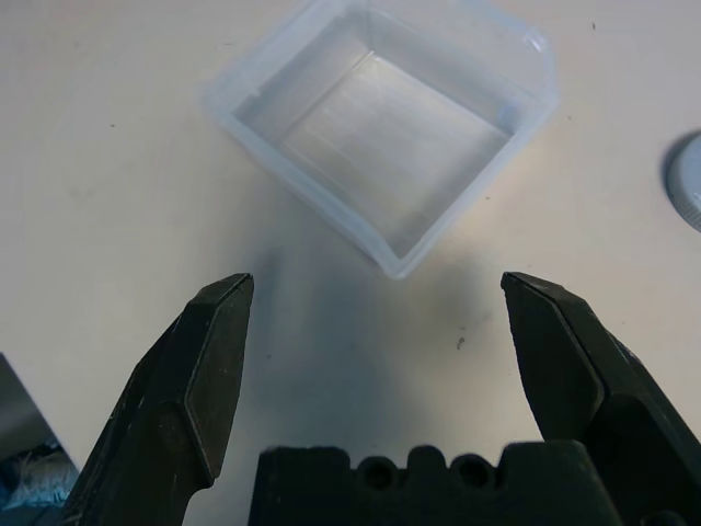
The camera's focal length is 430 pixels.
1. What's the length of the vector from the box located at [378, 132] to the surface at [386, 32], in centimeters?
Somewhere around 6.2 cm.
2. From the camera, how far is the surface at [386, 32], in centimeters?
It's roughly 22.3 cm from the lens.
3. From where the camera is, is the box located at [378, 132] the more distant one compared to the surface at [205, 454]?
Yep.
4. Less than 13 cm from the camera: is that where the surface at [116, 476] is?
Yep.
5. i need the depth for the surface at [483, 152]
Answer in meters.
I'd estimate 0.192 m.
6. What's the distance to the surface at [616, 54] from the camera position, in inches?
Roughly 7.8 in.
